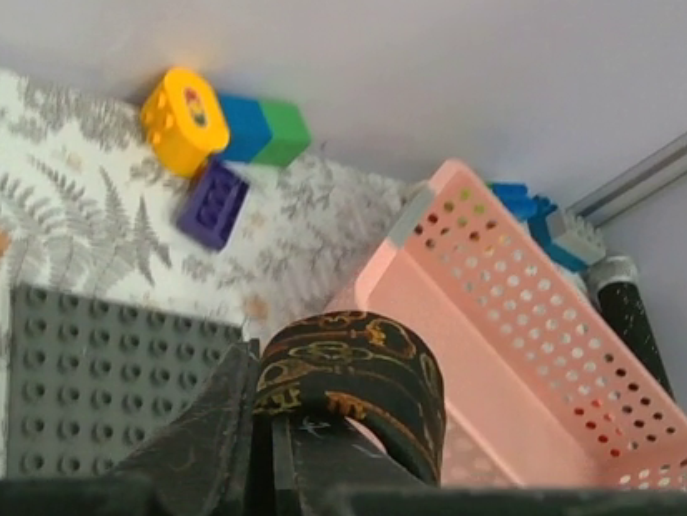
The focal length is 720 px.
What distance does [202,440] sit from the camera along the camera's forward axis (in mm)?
89

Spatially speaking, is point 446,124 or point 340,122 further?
point 446,124

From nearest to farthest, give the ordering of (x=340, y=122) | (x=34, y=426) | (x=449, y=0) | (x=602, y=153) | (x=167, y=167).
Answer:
(x=34, y=426), (x=167, y=167), (x=449, y=0), (x=340, y=122), (x=602, y=153)

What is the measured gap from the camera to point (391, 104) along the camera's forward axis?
55.1 cm

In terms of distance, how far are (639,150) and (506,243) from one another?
277mm

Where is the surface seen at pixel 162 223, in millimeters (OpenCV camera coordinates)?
(-108, -20, 418)

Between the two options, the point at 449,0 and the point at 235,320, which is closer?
the point at 235,320

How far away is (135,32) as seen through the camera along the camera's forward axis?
0.415m

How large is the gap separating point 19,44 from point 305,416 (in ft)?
1.229

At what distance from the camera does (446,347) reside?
21.30 inches

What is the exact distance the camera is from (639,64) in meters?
0.600

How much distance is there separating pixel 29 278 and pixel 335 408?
27.8 cm

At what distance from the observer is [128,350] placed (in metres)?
0.344

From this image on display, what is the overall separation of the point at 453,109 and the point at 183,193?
0.804 feet

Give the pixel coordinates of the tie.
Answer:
(361, 372)

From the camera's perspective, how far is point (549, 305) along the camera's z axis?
55.0 centimetres

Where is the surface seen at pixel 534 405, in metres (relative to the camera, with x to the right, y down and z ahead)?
(0.150, 0.117, 0.582)

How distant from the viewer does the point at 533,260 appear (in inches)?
21.14
